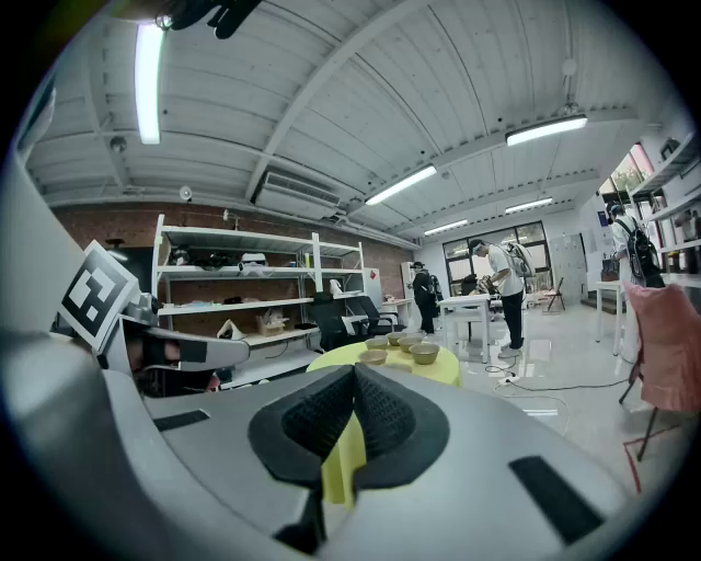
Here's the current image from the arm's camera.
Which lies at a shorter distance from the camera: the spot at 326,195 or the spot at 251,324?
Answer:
the spot at 251,324
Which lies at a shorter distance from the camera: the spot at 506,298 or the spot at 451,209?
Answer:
the spot at 506,298
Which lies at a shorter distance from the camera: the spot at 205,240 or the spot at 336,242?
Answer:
the spot at 205,240
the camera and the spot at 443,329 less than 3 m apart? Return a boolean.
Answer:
true
